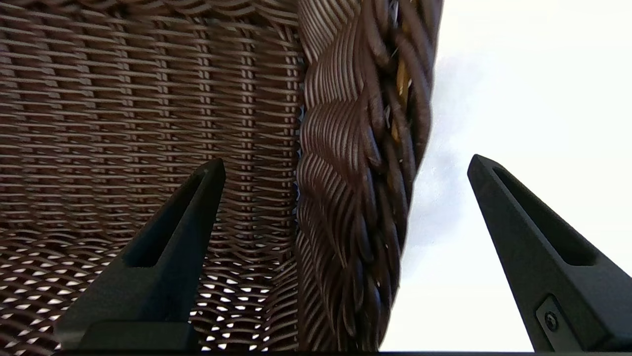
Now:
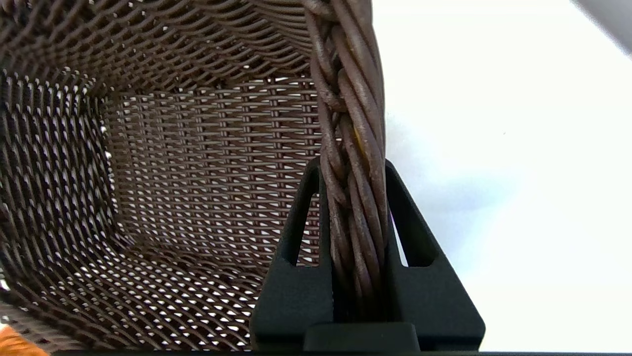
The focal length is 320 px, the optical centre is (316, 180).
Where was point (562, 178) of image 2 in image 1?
[572, 55]
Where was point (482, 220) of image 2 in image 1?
[455, 106]
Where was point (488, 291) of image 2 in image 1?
[442, 201]
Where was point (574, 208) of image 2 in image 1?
[573, 100]
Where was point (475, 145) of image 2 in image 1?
out of view
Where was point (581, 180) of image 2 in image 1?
[595, 61]
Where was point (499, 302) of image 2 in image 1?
[452, 215]
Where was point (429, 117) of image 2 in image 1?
out of view
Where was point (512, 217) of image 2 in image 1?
[494, 106]
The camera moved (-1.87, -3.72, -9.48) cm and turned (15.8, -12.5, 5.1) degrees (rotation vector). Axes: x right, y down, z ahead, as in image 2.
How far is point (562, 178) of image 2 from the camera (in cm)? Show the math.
Match in image 1: (572, 55)
Lens distortion: small
Without the rotation = (572, 55) rotated by (-15.8, 12.5, -5.1) degrees = (670, 105)
Shift in x = 670 − 562 = 108 px
Pixels from centre = 670 − 316 = 354 px
Depth = (focal length × move right − pixels from centre × move ahead) ÷ shift = (320 × (-1.87) − 354 × (-9.48)) ÷ 108 = (-598.4 − (-3355.92)) ÷ 108 = 2757.52 ÷ 108 = 25.5 cm
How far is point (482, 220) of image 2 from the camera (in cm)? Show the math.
Match in image 1: (455, 106)
Lens distortion: small
Without the rotation = (455, 106) rotated by (-15.8, 12.5, -5.1) degrees = (538, 176)
Shift in x = 538 − 482 = 56 px
Pixels from centre = 538 − 316 = 222 px
Depth = (focal length × move right − pixels from centre × move ahead) ÷ shift = (320 × (-1.87) − 222 × (-9.48)) ÷ 56 = (-598.4 − (-2104.56)) ÷ 56 = 1506.16 ÷ 56 = 26.9 cm
